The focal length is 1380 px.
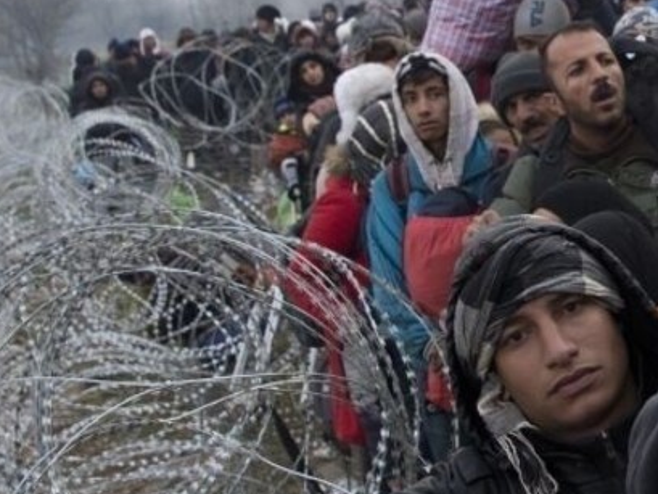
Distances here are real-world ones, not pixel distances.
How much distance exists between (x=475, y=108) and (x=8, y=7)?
4507 cm

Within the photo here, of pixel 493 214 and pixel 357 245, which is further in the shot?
pixel 357 245

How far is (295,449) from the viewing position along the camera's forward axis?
5.08 metres

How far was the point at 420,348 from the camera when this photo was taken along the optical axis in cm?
460

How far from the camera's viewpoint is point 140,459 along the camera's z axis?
4601 millimetres

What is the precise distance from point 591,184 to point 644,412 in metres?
2.13

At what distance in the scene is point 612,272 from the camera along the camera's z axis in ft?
7.71

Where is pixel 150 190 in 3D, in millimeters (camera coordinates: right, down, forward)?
(-1133, -364, 9043)

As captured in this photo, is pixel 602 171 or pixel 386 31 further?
pixel 386 31

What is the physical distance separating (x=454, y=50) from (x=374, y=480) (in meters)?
3.96

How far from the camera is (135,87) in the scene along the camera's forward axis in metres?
17.4

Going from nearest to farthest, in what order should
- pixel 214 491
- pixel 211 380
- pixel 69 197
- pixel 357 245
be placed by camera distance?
pixel 211 380
pixel 214 491
pixel 357 245
pixel 69 197

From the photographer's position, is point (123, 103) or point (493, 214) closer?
point (493, 214)

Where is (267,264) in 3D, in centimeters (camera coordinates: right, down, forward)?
(-15, 4, 351)

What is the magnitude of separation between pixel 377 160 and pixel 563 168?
90cm

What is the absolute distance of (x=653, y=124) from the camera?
4541mm

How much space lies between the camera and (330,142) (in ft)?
22.4

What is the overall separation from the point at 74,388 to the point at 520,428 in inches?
239

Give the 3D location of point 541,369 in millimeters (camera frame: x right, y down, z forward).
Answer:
(352, 202, 2256)

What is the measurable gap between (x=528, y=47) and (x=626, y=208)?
9.30 feet

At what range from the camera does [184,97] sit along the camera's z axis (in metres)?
14.9

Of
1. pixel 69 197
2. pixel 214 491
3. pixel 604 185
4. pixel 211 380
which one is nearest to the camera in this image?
pixel 211 380

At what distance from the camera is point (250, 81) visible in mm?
15366
